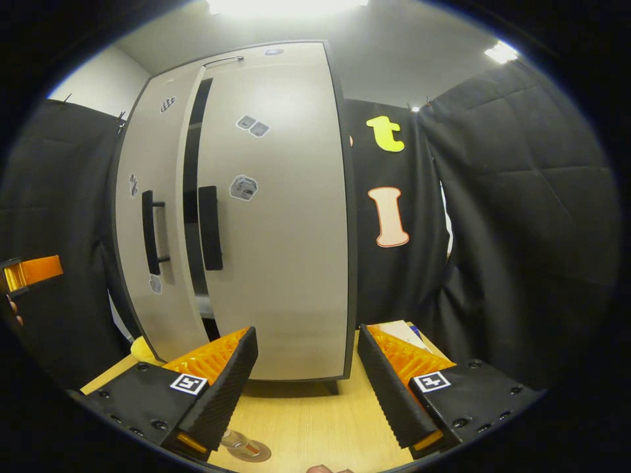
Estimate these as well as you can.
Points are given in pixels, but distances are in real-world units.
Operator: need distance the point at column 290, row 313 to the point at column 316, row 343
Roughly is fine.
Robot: About 10 cm.
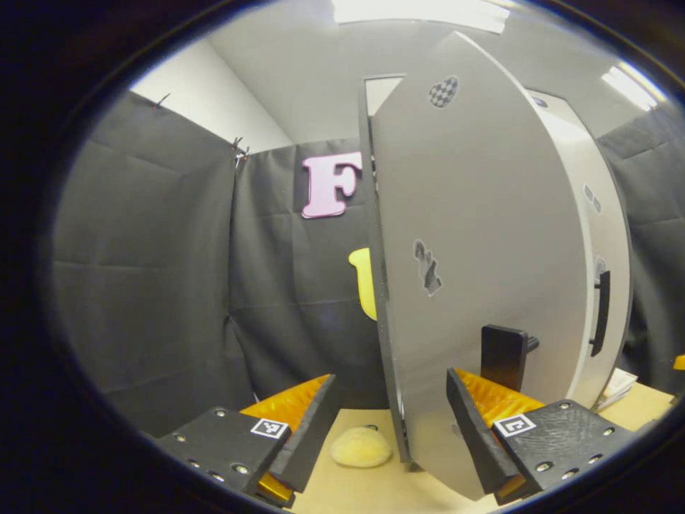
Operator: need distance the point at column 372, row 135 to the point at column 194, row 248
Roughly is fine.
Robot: About 73 cm.
